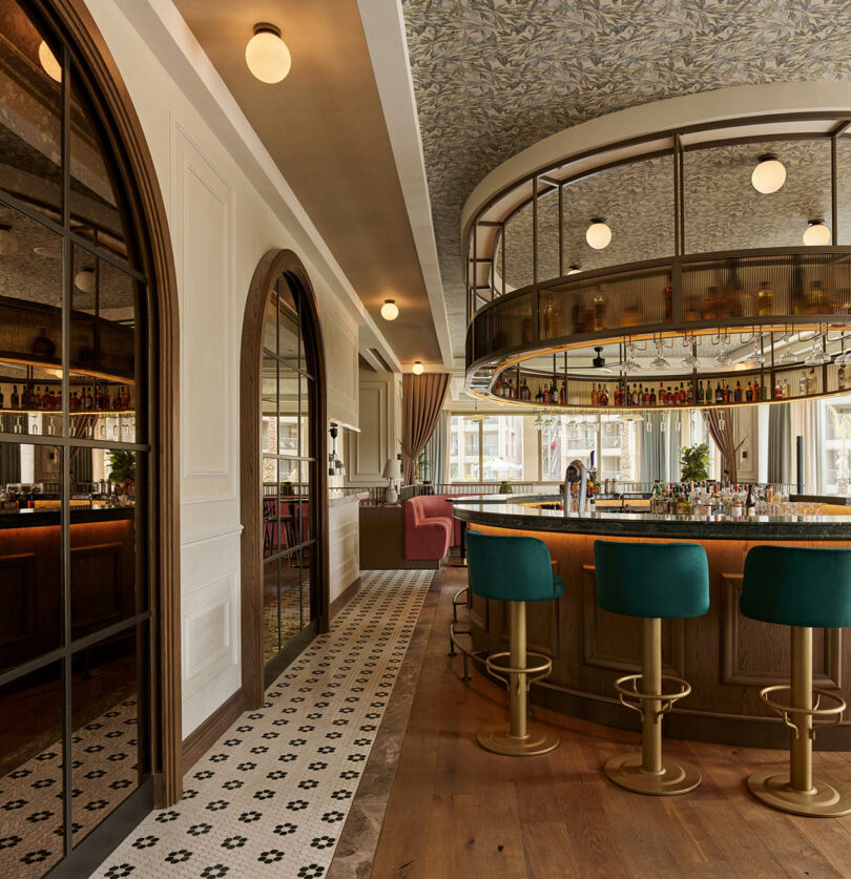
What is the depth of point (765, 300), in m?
3.502
